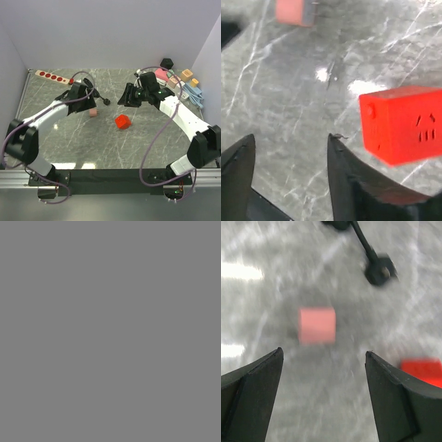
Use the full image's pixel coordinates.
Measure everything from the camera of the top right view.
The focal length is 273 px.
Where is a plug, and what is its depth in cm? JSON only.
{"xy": [296, 7], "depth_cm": 32.0}
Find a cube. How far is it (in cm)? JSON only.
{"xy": [407, 124], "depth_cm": 22.6}
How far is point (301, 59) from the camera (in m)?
0.367
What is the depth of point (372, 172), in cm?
9.3
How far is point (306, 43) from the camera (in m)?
0.356
